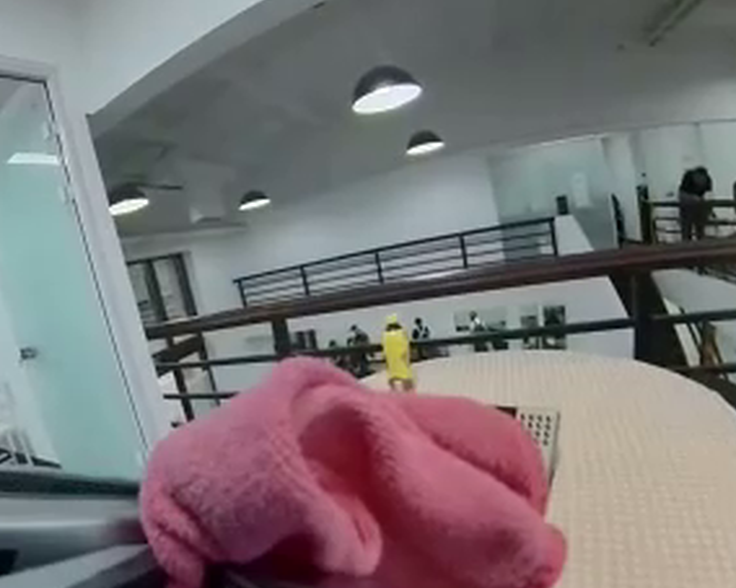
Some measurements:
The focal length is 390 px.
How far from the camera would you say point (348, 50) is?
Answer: 4.897 meters.
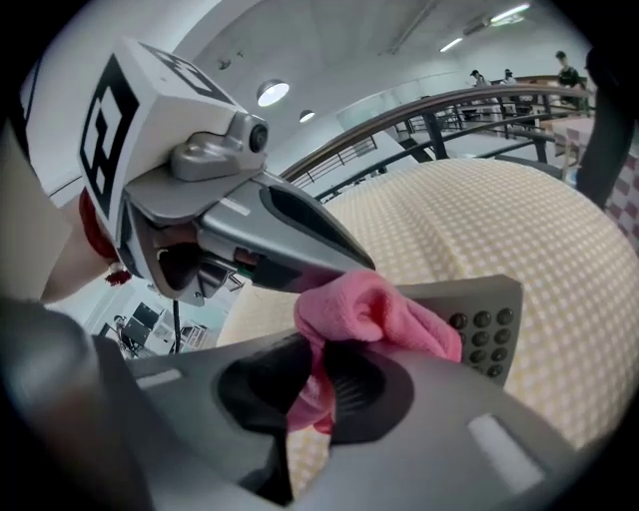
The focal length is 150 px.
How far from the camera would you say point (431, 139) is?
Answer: 0.594 meters.
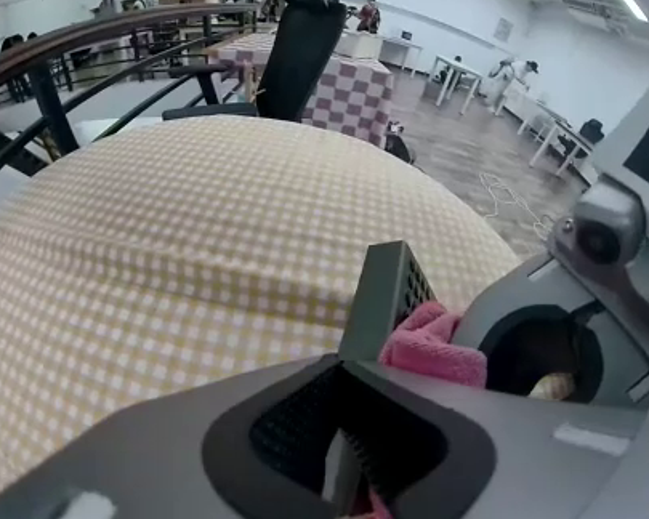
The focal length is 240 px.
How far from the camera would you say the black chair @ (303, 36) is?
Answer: 0.626 meters.
